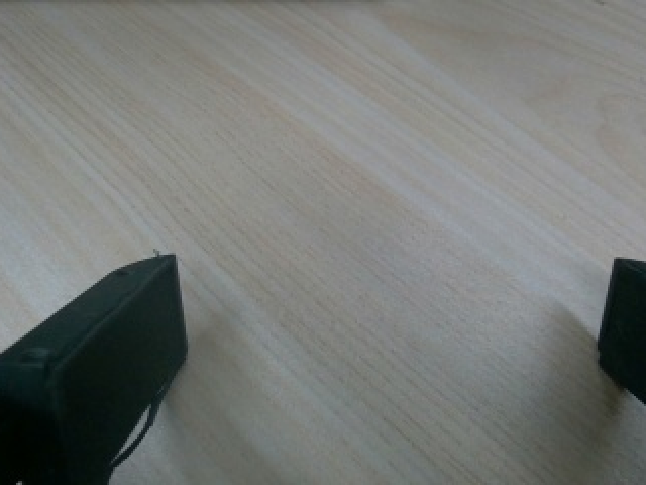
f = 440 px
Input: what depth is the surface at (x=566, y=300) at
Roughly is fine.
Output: Around 10 centimetres.
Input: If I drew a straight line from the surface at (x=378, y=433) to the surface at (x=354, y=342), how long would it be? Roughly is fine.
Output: roughly 2 centimetres
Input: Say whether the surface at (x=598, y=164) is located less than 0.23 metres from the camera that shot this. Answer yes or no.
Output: Yes.
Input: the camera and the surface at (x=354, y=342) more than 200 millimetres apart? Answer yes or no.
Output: No.
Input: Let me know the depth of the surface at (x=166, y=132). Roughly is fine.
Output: Around 13 centimetres.
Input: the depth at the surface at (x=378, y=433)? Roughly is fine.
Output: I'd say 9 centimetres.
